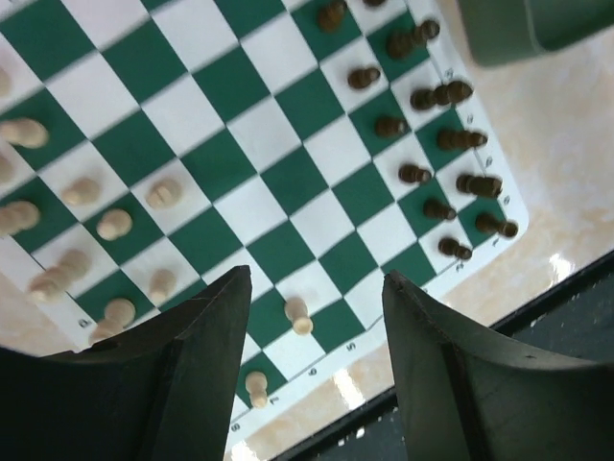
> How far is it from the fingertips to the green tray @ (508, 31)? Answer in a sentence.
The green tray @ (508, 31) is located 0.203 m from the end effector's fingertips.
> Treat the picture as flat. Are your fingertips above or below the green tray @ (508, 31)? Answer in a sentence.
The fingertips appear below the green tray @ (508, 31) in the picture.
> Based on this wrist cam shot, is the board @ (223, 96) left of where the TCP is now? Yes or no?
yes
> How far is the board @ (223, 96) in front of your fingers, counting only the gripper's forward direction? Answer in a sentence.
Projected onto the approach axis, the distance from the fingertips to the board @ (223, 96) comes to 0.137 m.
